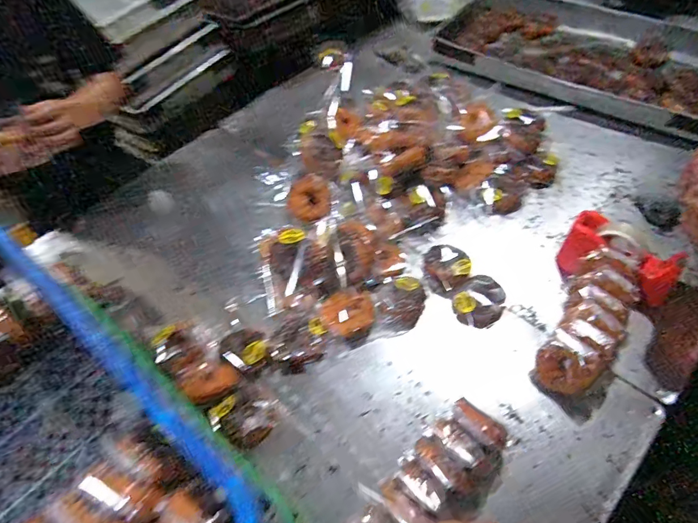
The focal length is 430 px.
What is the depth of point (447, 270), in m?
0.842
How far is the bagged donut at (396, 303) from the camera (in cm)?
81.5
